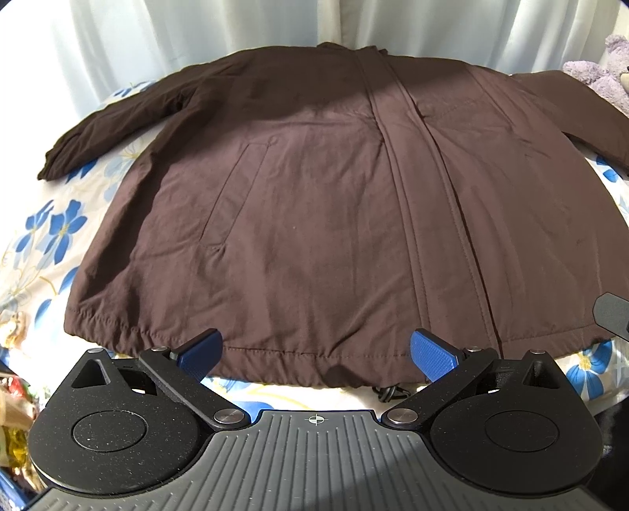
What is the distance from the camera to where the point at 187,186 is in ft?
0.87

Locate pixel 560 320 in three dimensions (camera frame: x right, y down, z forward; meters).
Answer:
(0.227, 0.053, 0.197)

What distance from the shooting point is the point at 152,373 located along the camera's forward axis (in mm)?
76

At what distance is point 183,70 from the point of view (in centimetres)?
42.6

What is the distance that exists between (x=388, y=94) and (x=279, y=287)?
32.6 centimetres

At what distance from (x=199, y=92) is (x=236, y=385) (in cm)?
37.1

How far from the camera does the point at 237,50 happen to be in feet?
1.76

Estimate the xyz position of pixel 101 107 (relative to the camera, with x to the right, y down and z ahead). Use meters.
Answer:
(-0.528, -0.382, 0.485)

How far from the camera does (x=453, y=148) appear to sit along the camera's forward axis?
0.30 metres

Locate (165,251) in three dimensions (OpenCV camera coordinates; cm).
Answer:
(-13.3, -1.1, 23.0)

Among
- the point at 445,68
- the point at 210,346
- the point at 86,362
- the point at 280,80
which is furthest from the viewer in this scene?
the point at 445,68

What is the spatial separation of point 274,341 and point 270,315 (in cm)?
1.9

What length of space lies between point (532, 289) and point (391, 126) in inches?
9.31

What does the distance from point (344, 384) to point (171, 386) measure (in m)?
0.14

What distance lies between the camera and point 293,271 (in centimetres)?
22.1

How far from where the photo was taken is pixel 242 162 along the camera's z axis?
0.28 metres

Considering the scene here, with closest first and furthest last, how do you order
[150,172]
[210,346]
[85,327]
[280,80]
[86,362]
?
[86,362]
[210,346]
[85,327]
[150,172]
[280,80]

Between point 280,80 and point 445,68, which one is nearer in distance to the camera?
point 280,80

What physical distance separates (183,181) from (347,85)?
28.0 cm

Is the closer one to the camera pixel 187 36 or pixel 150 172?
pixel 150 172

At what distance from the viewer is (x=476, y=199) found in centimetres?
26.1

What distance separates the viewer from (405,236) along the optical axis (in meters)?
0.23

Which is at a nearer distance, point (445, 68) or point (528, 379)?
point (528, 379)
